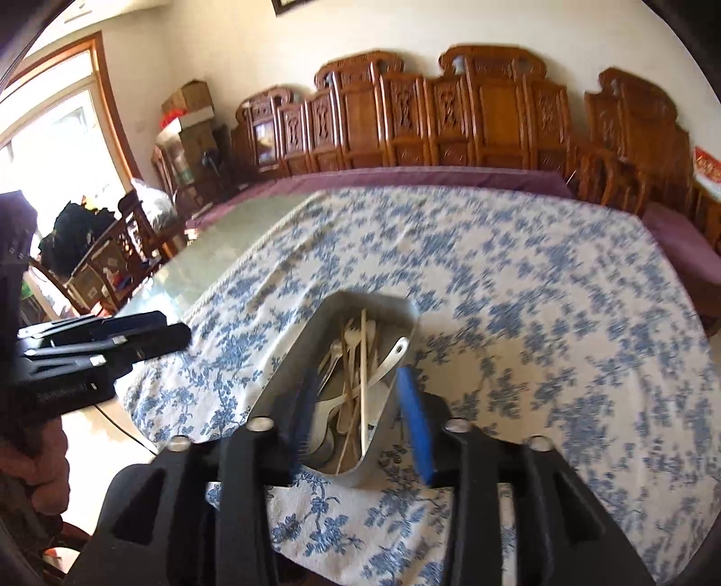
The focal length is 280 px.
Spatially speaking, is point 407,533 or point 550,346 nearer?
point 407,533

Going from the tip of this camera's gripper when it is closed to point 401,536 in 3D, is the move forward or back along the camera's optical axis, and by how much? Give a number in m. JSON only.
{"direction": "forward", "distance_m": 0.045}

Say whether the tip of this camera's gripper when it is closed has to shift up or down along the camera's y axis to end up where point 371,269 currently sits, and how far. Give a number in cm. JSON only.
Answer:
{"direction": "up", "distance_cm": 9.4}

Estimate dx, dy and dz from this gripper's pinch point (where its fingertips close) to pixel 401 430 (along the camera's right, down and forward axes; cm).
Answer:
(4.1, 8.9, 12.5)

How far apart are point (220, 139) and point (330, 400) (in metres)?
2.237

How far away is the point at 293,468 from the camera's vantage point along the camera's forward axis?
0.203 feet

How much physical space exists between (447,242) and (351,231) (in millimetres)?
212

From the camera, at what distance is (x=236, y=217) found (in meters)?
0.872

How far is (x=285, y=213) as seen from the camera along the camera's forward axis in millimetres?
757

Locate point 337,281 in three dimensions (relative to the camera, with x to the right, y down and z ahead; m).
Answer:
(-0.036, -0.037, 0.457)

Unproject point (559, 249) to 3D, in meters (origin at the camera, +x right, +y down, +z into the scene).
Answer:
(0.365, -0.100, 0.403)

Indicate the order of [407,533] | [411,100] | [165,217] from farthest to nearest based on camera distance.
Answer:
[165,217] > [411,100] > [407,533]

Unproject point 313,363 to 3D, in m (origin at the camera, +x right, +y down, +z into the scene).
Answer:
(-0.055, 0.072, 0.330)

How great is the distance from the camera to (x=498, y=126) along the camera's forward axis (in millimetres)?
958

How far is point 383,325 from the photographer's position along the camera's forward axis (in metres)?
0.359

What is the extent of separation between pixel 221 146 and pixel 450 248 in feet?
6.812

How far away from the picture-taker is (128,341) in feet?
0.357

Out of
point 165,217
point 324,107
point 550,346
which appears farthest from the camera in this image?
point 165,217

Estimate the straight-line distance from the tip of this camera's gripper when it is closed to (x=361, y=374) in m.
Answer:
0.165

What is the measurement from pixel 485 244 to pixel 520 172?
0.858 m

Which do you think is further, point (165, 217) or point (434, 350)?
point (165, 217)

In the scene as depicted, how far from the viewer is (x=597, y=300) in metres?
0.302

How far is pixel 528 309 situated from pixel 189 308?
23.95 inches

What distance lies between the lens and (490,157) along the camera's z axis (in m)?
1.054

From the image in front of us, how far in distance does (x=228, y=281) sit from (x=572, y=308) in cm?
62.6

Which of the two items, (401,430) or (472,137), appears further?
(472,137)

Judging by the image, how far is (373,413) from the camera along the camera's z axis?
25.3cm
